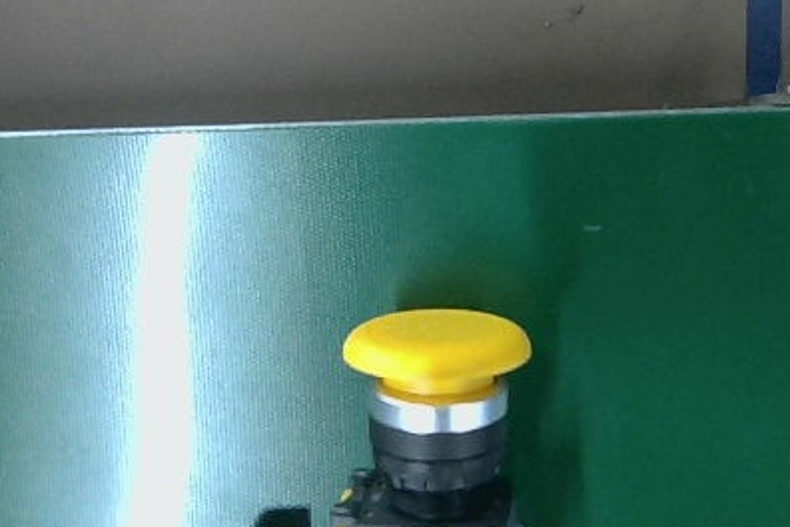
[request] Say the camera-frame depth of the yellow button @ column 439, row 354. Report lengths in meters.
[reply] 0.193
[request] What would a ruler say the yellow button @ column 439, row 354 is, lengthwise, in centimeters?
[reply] 3.9
